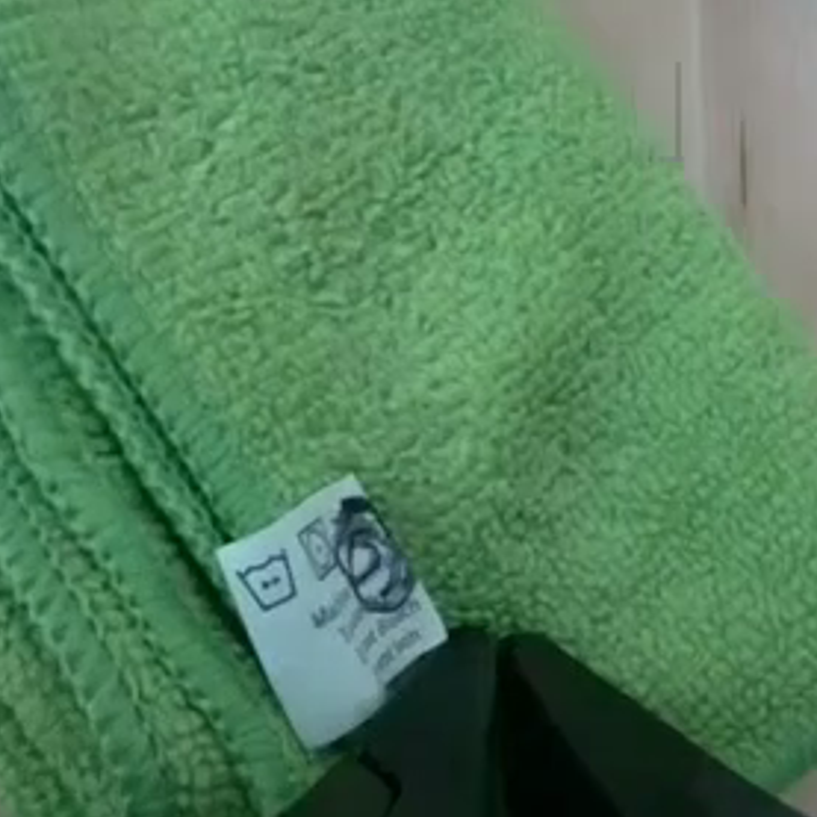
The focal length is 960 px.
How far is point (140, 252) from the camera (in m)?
0.085
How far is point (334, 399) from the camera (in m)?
0.086
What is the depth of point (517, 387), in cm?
9.0
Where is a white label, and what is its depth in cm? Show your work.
Pixel: (343, 623)
Endpoints: (278, 521), (384, 701)
Size in the image = √((384 - 278)² + (701 - 521)²) = 209 px
Physical size ≈ 1.8 cm
Depth = focal length × physical size / size in the image = 960 × 1.8 / 209 = 8.3 cm
